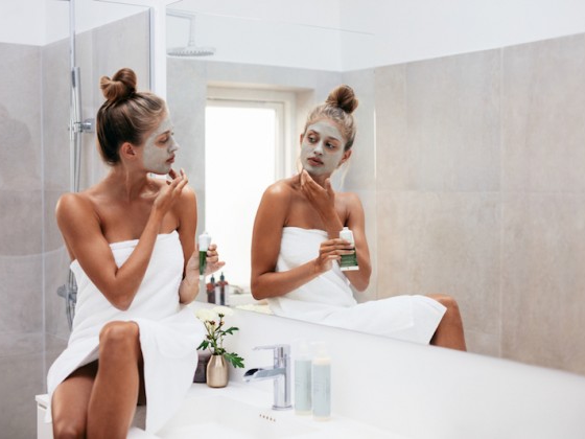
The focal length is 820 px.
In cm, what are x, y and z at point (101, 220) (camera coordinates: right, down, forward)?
(-51, 0, 218)

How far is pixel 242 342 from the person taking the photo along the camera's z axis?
2389 millimetres

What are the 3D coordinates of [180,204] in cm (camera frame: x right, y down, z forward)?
(-32, -4, 232)

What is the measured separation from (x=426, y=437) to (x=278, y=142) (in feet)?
2.75

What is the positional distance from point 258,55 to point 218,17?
24cm

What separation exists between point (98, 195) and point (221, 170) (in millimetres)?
365

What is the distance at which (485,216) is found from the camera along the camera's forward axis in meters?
1.60

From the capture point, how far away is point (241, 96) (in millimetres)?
2235

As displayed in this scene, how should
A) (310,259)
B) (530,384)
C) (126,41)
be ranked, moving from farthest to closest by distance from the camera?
(126,41), (310,259), (530,384)

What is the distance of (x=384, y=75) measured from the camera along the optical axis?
181 cm

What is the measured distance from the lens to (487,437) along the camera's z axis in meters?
1.62

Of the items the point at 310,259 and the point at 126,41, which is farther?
the point at 126,41

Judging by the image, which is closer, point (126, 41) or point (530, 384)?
point (530, 384)

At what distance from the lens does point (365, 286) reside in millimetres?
1901

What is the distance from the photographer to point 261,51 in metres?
2.19

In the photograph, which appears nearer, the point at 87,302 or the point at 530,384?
the point at 530,384

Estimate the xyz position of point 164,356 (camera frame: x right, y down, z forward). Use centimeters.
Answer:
(-32, 34, 203)

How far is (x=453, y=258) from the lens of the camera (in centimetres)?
167

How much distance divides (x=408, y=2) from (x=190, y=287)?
3.24 feet

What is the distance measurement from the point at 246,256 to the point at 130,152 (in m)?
0.43

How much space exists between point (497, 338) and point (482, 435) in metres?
0.21

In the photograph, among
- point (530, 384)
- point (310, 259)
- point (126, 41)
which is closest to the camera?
point (530, 384)

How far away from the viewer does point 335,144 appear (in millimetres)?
1951
